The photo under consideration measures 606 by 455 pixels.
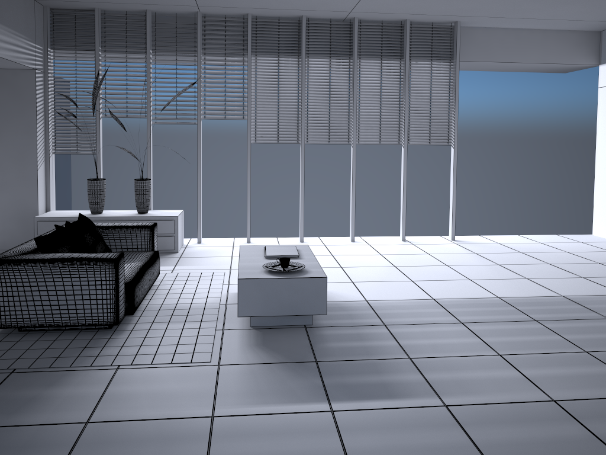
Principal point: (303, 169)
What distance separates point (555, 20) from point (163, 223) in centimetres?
585

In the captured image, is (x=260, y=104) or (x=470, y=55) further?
(x=470, y=55)

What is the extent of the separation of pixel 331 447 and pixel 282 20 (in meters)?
5.75

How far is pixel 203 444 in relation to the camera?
7.77ft

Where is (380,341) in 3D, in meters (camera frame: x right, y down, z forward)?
(0.54, 1.19, 3.61)

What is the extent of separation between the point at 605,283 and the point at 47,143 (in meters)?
6.62

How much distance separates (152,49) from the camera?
6.90 metres

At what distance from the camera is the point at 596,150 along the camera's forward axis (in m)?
7.84

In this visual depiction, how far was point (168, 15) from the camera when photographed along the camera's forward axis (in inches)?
277

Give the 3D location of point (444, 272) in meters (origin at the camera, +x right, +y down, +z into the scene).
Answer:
(1.50, 1.10, 5.53)

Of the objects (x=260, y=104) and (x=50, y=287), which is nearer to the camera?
(x=50, y=287)

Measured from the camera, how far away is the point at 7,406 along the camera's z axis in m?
2.68

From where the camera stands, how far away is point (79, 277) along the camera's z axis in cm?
362

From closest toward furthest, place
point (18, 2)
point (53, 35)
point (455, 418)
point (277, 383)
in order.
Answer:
1. point (455, 418)
2. point (277, 383)
3. point (18, 2)
4. point (53, 35)

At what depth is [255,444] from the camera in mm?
2368

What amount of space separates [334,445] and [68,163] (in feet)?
59.3

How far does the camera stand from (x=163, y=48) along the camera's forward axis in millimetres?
7107

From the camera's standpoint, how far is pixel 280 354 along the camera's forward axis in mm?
3371

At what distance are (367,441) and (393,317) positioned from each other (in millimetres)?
1748

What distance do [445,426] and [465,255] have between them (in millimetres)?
4067

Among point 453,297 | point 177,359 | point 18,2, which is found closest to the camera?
point 177,359

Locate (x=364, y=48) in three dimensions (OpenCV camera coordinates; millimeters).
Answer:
(852, -1668, 7190)
